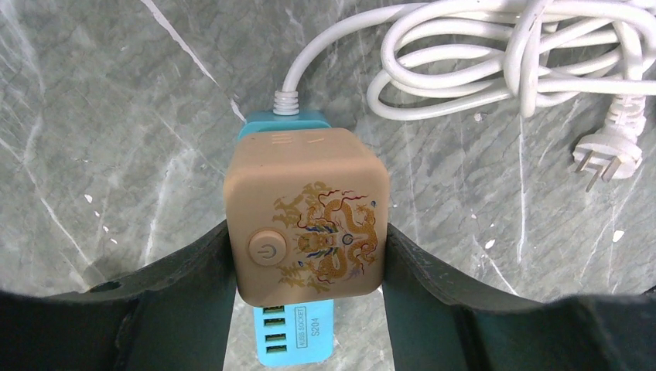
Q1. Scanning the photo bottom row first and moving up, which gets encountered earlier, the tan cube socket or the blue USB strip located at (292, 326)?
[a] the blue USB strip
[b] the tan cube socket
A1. [a]

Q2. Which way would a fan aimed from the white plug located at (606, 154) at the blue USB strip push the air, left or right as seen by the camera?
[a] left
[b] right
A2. [a]

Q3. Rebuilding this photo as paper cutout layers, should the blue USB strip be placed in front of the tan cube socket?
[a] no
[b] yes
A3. [a]

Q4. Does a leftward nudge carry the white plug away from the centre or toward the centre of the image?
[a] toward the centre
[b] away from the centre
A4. [a]

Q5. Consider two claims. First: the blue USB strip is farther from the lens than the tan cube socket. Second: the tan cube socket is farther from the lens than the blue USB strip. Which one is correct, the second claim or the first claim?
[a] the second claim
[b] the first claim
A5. [b]

